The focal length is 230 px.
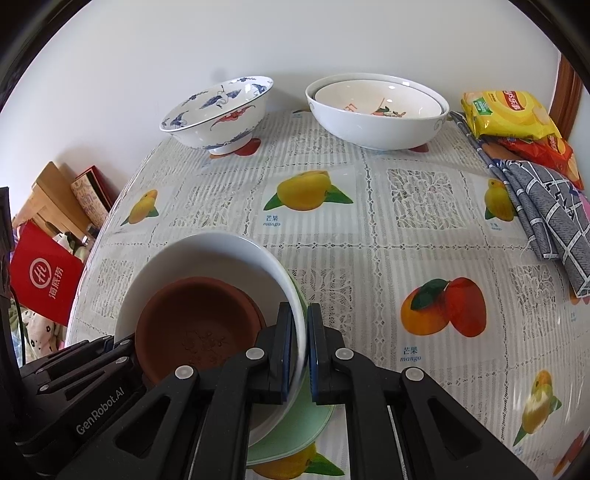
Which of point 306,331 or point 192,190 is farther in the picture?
point 192,190

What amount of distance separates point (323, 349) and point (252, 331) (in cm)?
4.3

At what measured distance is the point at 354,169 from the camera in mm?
234

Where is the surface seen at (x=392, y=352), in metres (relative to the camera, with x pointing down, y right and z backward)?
(0.074, 0.068, -0.146)

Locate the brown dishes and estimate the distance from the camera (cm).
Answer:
(195, 325), 11.5 cm

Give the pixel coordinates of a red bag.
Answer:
(44, 281)

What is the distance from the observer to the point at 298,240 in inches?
8.16

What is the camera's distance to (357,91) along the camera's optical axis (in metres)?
0.295

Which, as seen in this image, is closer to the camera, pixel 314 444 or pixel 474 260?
pixel 314 444

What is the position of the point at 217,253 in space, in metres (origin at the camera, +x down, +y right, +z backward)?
(0.001, -0.049, -0.130)

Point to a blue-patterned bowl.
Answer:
(218, 111)

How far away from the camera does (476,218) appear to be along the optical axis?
0.190 meters

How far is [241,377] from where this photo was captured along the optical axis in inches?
2.56

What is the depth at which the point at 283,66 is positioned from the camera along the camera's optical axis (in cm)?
30.0

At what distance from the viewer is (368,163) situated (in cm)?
23.6

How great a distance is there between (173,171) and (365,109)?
32.7cm

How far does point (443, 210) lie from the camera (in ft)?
0.660

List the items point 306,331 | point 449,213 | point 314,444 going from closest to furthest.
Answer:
point 306,331
point 314,444
point 449,213

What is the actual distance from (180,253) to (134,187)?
0.315 m

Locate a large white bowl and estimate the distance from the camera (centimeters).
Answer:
[376, 111], 30.1 centimeters

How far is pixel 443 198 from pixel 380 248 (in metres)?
0.104

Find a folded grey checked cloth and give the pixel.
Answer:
(546, 222)
